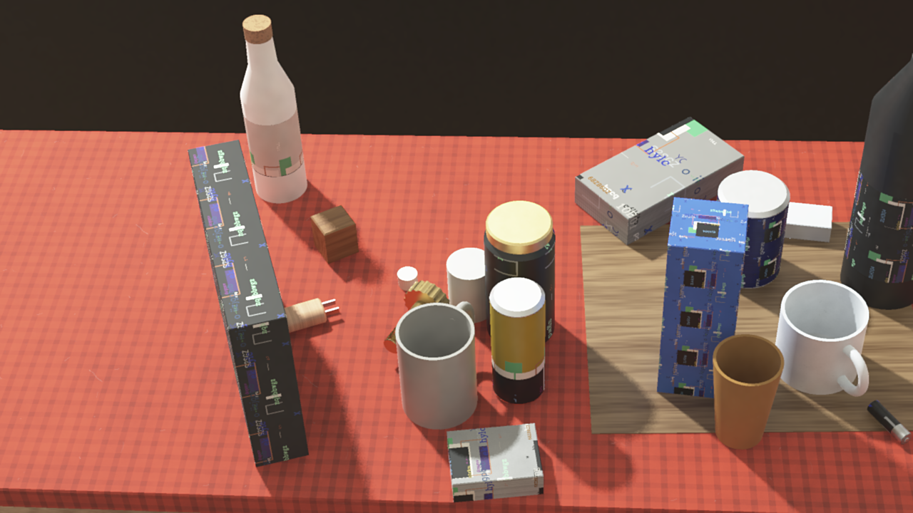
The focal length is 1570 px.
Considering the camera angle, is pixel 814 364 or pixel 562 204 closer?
pixel 814 364

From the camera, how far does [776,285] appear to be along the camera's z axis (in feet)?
5.508

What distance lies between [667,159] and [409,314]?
41.1 cm

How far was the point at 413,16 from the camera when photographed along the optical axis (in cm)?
210.8

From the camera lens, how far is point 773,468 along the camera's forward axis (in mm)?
1502

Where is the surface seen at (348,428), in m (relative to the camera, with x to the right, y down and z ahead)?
(-0.107, 0.171, 1.558)

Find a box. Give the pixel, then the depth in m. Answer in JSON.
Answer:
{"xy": [700, 291], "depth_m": 1.468}

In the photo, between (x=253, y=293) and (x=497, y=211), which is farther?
(x=497, y=211)

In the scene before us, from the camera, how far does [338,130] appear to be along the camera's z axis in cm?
225.3

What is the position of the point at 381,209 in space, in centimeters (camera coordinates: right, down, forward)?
(-8.6, -5.4, 179.4)

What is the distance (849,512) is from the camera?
1.461 meters

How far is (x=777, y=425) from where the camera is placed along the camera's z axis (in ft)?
5.047

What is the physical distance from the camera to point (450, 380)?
1.506 meters

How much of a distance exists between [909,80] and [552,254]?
1.241ft

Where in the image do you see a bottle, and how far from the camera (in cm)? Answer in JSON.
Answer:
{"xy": [271, 118], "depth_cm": 172.3}

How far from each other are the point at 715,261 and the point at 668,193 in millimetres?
304

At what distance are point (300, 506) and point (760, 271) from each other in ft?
1.783

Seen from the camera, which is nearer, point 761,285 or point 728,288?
point 728,288

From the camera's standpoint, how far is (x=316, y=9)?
2111 millimetres
